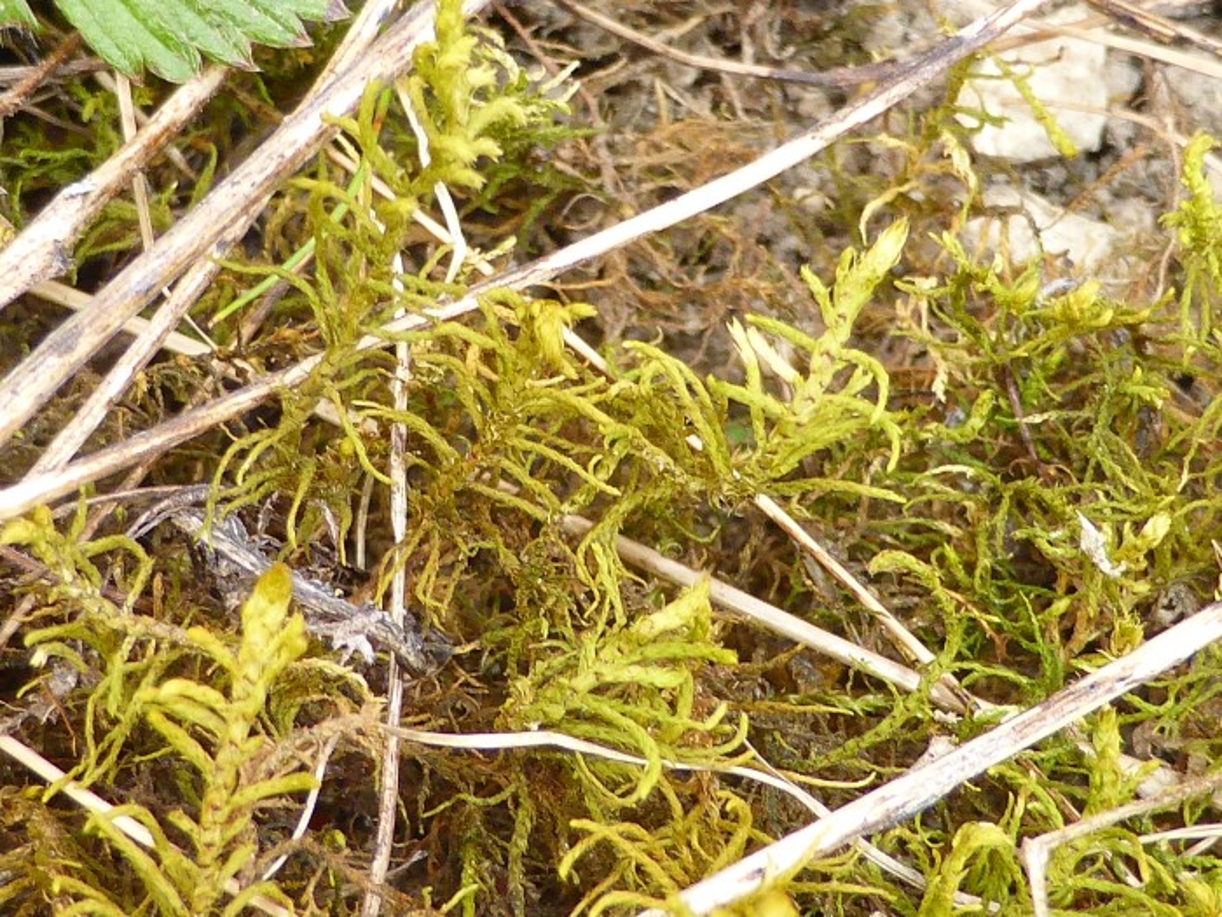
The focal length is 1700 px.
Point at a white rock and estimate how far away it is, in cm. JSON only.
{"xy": [1039, 231], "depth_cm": 12.0}
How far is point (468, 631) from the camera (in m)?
0.11
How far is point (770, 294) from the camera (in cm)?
12.0
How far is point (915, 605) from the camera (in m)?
0.12
